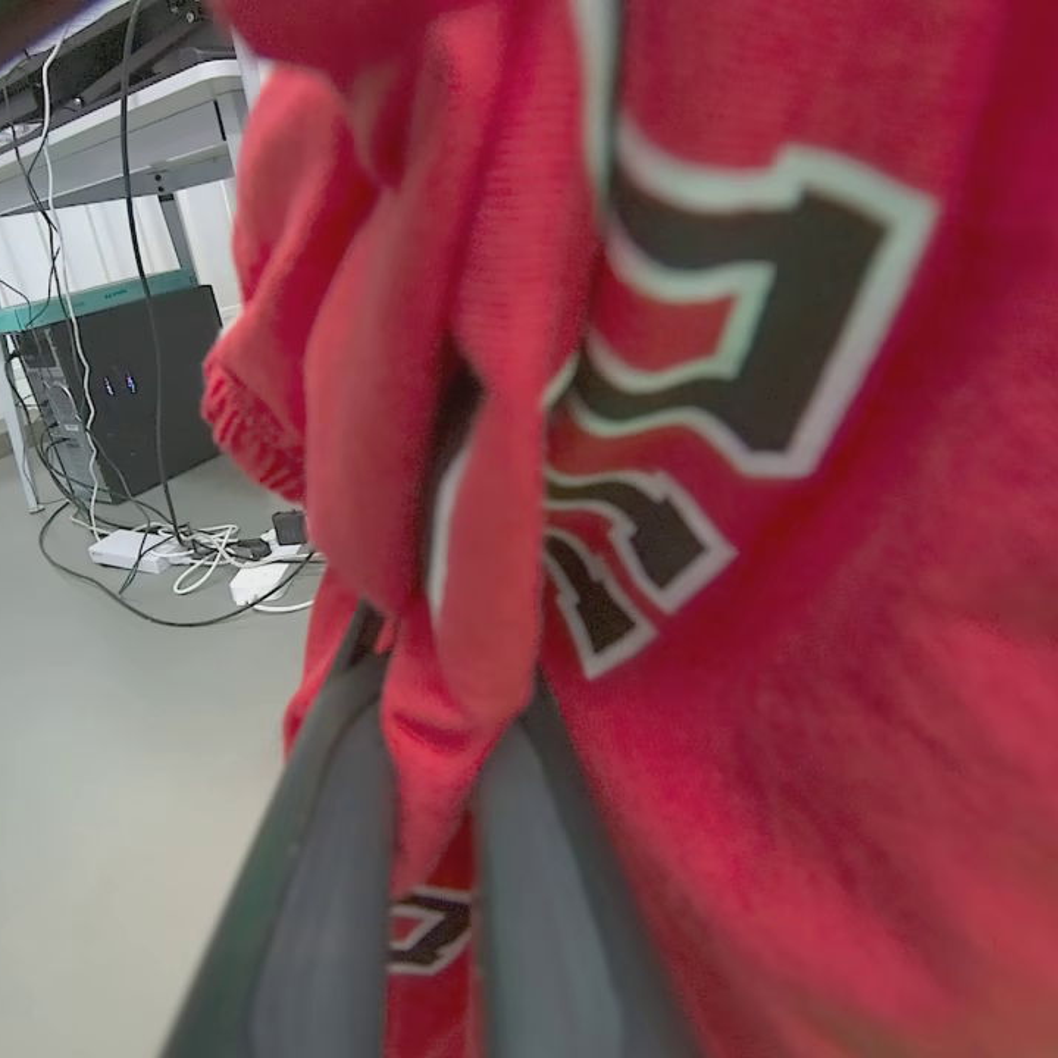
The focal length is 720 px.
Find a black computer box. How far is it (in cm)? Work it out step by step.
Position in the image: (137, 394)
Edges: (112, 306), (160, 479)
Apparent size = sqrt((160 - 112)^2 + (479 - 306)^2) = 180 px
Physical size: about 46.0 cm
Distance from the camera = focal length * physical size / apparent size = 720 * 46.0 / 180 = 184.0 cm
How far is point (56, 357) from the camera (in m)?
1.636
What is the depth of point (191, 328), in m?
2.038
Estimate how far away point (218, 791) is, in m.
0.865
